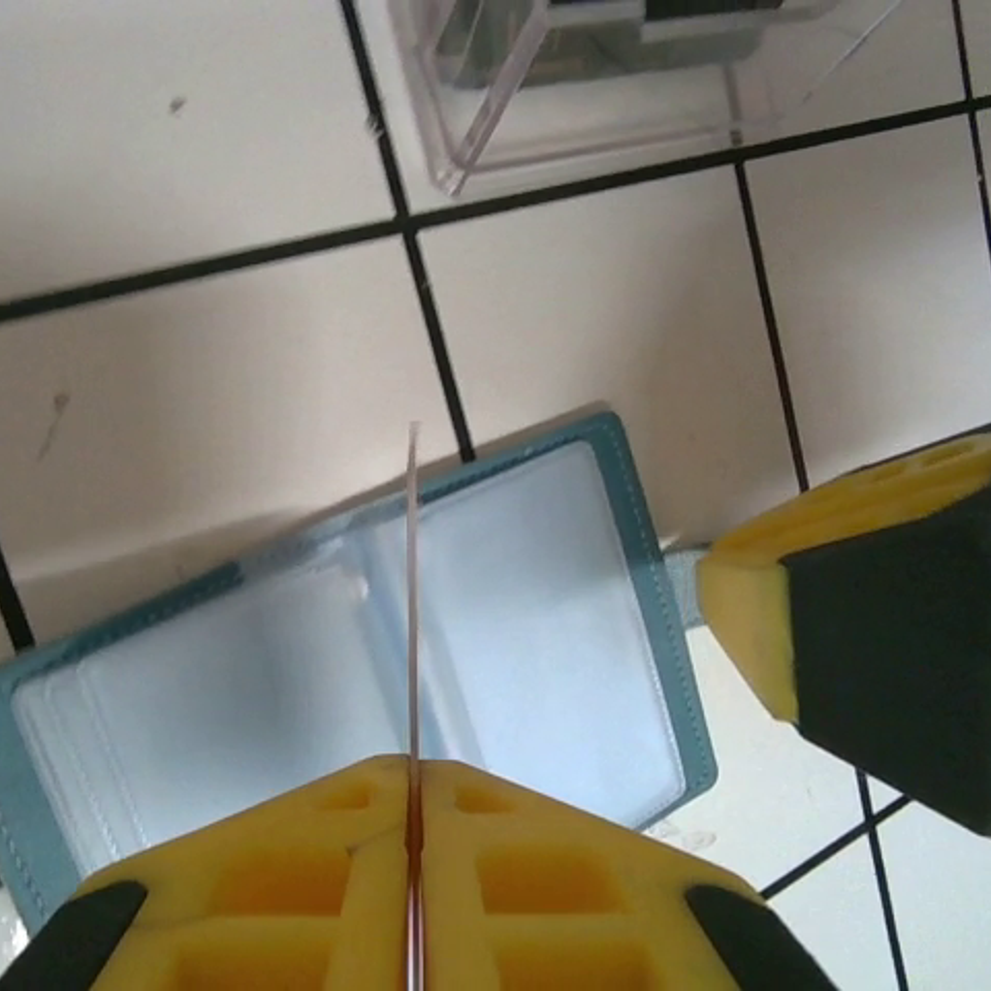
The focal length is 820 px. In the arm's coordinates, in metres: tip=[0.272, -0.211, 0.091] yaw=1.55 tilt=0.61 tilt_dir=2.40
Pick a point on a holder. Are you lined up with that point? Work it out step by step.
Holder: at (552, 622)
Spot straight below the gripper: (244, 660)
Error right in the image: about 0.073 m
Error up in the image: about 0.003 m
Image right, in the arm's axes = (cos(yaw), sin(yaw)) = (cos(1.55), sin(1.55)) = (0.021, 1.000)
Image up, in the arm's axes = (-sin(yaw), cos(yaw)) = (-1.000, 0.021)
Move = error right * image right + error up * image up = 0.073 * (0.021, 1.000) + 0.003 * (-1.000, 0.021) = (-0.001, 0.073) m
Target = tip + move = (0.272, -0.211) + (-0.001, 0.073) = (0.271, -0.138) m
Distance to move = sqrt((-0.001)^2 + 0.073^2) = 0.073 m
Lined up (within 0.02 m)? 0.073 >= 0.02, so no
